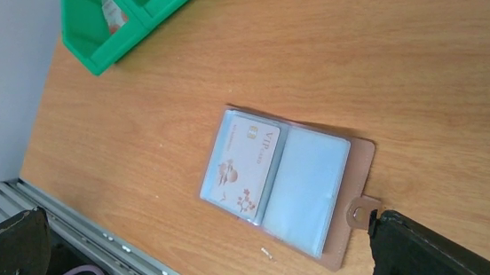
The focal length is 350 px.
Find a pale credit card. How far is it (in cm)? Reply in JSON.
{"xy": [242, 166], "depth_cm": 33.1}
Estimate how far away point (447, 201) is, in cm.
23.4
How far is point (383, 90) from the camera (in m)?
0.277
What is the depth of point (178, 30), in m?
0.454
